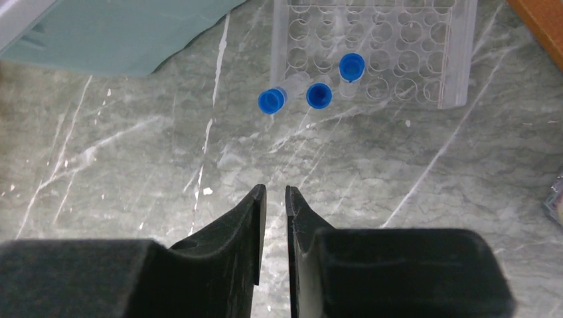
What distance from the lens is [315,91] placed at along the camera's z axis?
15.0 centimetres

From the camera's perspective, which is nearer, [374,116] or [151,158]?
[374,116]

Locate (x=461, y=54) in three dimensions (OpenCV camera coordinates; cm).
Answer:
(13.3, -7.8, 21.7)

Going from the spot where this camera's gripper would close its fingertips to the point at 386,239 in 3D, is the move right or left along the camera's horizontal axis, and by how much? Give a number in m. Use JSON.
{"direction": "right", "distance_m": 0.017}

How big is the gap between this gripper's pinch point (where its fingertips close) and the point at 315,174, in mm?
96

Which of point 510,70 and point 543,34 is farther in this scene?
point 510,70

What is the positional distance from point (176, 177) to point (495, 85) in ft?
0.89

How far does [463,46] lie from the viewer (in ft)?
0.71

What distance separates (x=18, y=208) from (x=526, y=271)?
46.2cm

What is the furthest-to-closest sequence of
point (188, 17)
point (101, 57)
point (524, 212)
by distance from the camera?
point (524, 212), point (188, 17), point (101, 57)

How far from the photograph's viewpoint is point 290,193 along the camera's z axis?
0.13 metres

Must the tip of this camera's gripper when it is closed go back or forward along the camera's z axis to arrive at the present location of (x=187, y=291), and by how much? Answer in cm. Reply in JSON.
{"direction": "back", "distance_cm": 10.3}

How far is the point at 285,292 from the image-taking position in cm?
25.2

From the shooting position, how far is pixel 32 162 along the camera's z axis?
0.28 metres

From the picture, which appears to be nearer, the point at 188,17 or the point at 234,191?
the point at 188,17

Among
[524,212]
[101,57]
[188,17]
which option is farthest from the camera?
[524,212]

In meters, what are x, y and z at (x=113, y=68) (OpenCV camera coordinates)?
(-0.118, -0.061, 0.194)

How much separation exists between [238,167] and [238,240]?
17.4 cm

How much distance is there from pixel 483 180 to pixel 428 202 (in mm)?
44

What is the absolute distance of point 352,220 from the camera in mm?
239

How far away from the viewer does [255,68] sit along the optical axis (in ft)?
0.79

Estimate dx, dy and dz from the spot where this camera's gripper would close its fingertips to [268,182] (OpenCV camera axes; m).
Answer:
(-0.010, 0.003, 0.098)

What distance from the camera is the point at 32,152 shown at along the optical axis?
0.913ft

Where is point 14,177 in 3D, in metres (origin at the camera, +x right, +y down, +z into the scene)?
(-0.271, 0.020, 0.283)

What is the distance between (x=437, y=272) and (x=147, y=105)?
0.27m

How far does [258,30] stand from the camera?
0.24 m

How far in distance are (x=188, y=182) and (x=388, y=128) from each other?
0.18 meters
